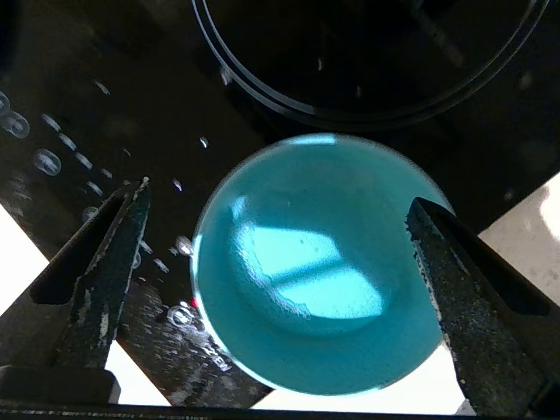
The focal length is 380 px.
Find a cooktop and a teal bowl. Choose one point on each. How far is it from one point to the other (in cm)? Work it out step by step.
Cooktop: at (101, 70), depth ≈ 21.9 cm
Teal bowl: at (318, 263), depth ≈ 20.8 cm
Gap in the image plane ≈ 16.6 cm
Depth gap = 21.9 - 20.8 = 1.1 cm
Distance = √(gap in the image plane² + depth gap²) = √(16.6² + 1.1²) = 16.6 cm
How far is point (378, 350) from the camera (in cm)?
18.5
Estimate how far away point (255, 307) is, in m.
0.21
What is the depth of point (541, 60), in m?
0.19
